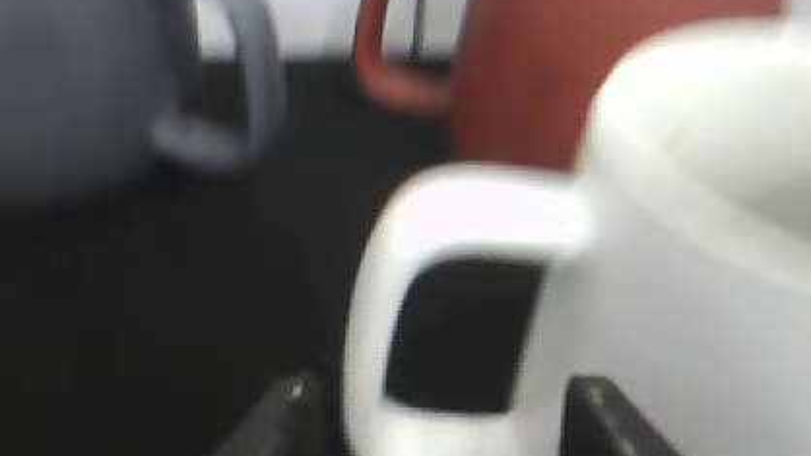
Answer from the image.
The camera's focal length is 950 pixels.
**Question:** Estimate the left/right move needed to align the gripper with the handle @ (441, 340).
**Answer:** That's 0.2 centimeters right.

